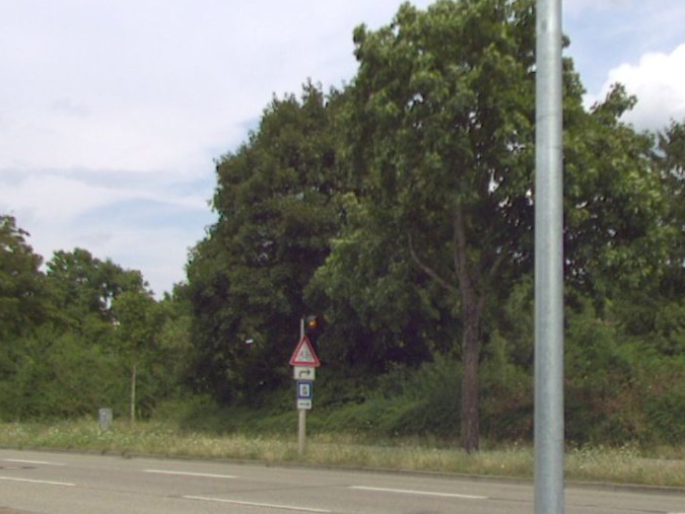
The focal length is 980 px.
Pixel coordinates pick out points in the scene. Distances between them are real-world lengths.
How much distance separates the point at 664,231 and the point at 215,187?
19.8 meters

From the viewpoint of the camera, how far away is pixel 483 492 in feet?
56.7

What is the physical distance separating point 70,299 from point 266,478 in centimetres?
6197

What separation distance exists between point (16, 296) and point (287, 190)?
13844 millimetres

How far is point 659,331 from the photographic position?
4320 centimetres

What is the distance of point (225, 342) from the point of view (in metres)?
33.9

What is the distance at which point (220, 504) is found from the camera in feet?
46.2

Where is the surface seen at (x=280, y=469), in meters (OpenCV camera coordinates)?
(-1.46, 4.85, 22.86)

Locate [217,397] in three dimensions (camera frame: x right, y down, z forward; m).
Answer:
(-4.76, 5.21, 37.21)

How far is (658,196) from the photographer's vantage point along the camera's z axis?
1988 cm

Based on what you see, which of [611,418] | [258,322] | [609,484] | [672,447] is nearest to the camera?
[609,484]

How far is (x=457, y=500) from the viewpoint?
50.1 ft

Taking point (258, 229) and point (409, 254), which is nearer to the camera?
point (409, 254)

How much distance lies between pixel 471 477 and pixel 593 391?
8288 millimetres

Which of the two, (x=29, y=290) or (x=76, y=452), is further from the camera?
(x=29, y=290)

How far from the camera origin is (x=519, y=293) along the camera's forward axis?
2527 cm

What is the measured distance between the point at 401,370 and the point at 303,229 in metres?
9.22

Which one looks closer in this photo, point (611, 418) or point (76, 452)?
point (611, 418)

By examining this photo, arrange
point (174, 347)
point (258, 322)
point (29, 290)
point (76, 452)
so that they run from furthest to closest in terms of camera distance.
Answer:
point (174, 347) > point (29, 290) > point (258, 322) > point (76, 452)

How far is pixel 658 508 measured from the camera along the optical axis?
565 inches

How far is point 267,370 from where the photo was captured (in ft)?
134

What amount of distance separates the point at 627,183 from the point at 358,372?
47.4 ft

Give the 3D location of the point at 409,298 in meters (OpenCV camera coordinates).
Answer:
(1.83, 1.11, 26.63)
